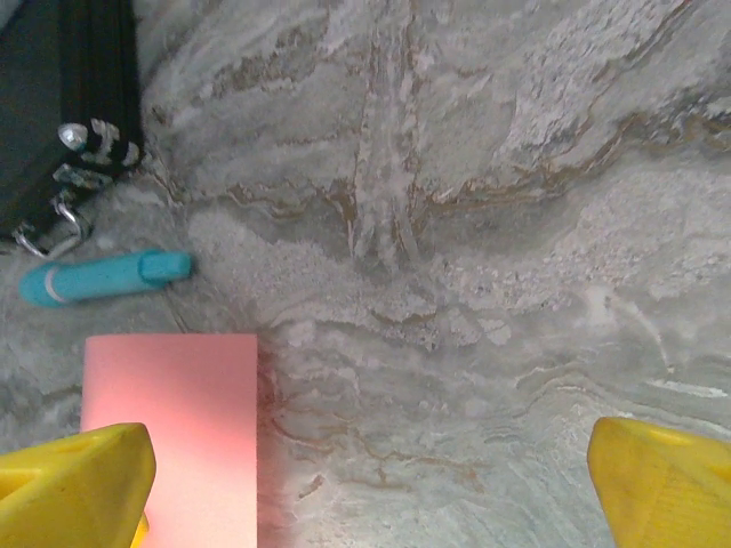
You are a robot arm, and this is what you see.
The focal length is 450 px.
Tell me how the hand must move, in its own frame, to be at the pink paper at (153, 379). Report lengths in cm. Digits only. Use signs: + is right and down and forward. (-12.3, 9.1, 13.5)
